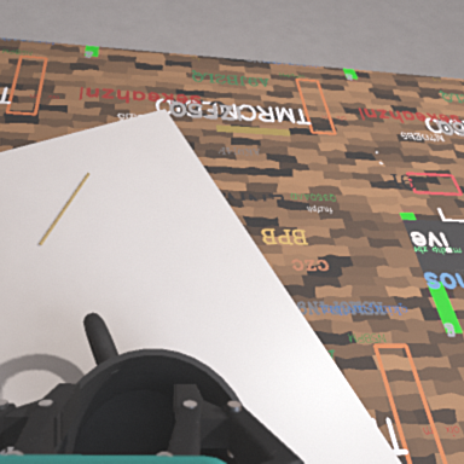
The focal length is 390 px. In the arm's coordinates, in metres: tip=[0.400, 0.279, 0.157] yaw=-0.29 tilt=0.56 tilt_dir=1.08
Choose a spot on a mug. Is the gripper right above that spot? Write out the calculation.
Mug: pixel (141, 399)
Where the gripper would land: (123, 421)
Gap right in the image ≈ 0.011 m
Gap up in the image ≈ 0.013 m
Image right, in the arm's axes = (cos(yaw), sin(yaw)) = (cos(-0.29), sin(-0.29)) = (0.958, -0.286)
Image up, in the arm's axes = (-sin(yaw), cos(yaw)) = (0.286, 0.958)
Move = gap right × image right + gap up × image up = 0.011 × (0.958, -0.286) + 0.013 × (0.286, 0.958) = (0.014, 0.009) m
Goal = tip + move = (0.400, 0.279) + (0.014, 0.009) = (0.414, 0.288) m
Length of the move = √(0.014² + 0.009²) = 0.017 m
Lined up (within 0.02 m)? 0.017 < 0.02, so yes
